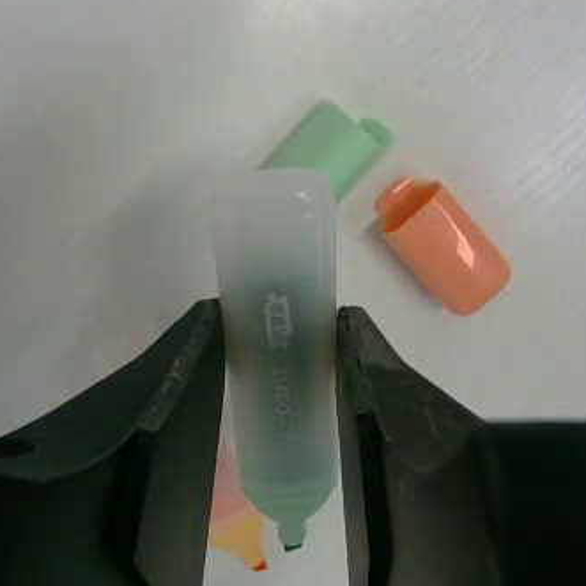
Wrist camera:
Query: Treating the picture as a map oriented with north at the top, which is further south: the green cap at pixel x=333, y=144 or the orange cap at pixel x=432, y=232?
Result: The orange cap
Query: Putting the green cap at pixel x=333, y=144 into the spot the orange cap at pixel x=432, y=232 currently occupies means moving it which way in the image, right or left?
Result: Right
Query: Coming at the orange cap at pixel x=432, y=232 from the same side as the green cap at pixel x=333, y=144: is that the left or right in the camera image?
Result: Left
